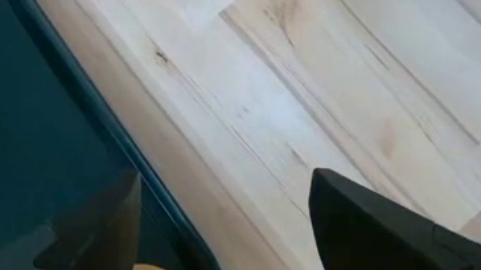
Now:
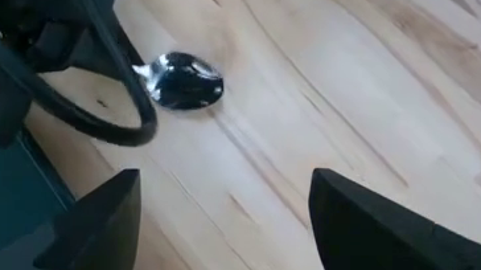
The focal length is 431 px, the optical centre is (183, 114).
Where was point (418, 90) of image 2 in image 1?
out of view
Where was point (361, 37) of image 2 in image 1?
out of view
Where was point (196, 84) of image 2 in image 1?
moved
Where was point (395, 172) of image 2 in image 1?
[465, 129]
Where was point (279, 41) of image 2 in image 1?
out of view
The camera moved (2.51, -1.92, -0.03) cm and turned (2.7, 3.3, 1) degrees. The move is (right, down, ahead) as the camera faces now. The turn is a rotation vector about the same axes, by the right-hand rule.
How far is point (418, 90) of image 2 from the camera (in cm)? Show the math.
Match in image 1: out of view, so can't triangulate
Depth ≈ 30.7 cm
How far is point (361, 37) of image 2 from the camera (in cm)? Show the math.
Match in image 1: out of view, so can't triangulate
Depth ≈ 32.0 cm
